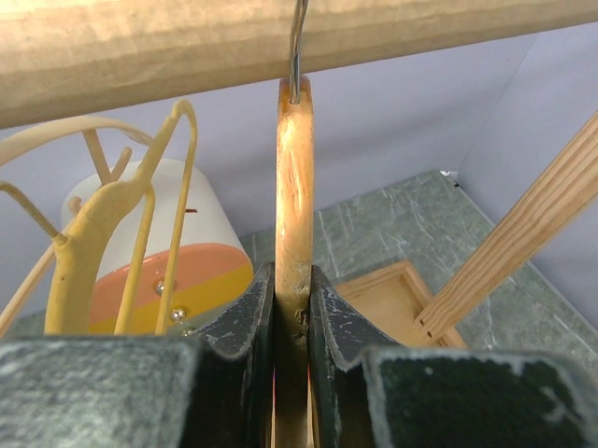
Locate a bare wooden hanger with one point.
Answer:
(294, 178)

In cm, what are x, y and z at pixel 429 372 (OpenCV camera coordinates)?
(1.3, 1.4, 3.5)

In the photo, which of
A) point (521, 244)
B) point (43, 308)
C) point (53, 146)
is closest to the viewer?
point (521, 244)

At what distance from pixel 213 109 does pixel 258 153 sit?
116mm

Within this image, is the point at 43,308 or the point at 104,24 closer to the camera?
the point at 104,24

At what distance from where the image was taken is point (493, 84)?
681 mm

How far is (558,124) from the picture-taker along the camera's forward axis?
637 mm

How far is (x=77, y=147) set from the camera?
0.442m

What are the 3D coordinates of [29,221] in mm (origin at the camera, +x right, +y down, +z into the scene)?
(-361, -6, 486)

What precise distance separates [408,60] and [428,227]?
349 millimetres

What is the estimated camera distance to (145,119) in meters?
0.456

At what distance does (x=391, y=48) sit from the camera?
0.111 meters

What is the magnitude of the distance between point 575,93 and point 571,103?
0.015 m

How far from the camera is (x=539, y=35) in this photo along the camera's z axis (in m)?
0.618

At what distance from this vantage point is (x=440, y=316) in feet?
1.835

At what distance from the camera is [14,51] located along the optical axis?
7.5 centimetres

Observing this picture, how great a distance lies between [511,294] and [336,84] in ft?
1.669

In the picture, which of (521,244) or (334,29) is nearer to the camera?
(334,29)
